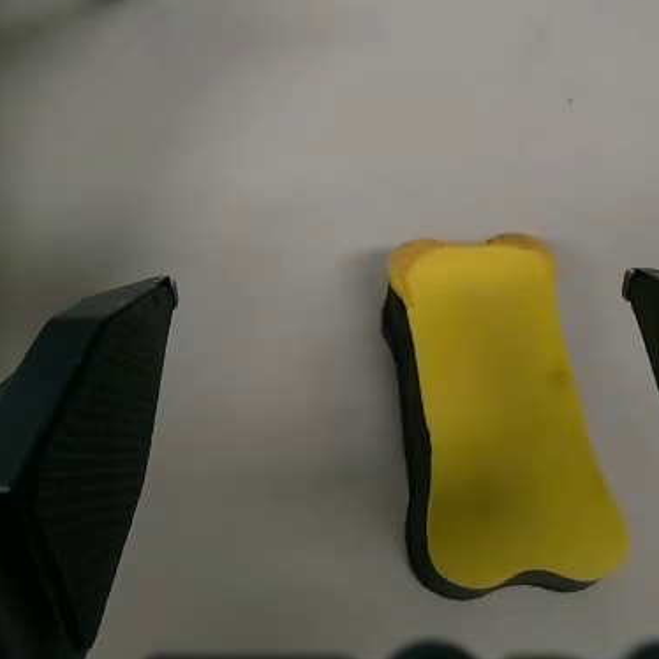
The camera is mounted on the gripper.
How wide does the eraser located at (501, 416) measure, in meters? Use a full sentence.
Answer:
A gripper closing on the eraser located at (501, 416) needs an opening of about 0.039 m.
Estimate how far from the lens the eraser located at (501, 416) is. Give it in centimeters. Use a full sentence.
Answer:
Along the camera's viewing axis, the eraser located at (501, 416) is 14.7 cm out.
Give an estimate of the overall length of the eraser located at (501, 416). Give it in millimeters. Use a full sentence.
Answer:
In the real world, the longest dimension of the eraser located at (501, 416) is about 72 mm.
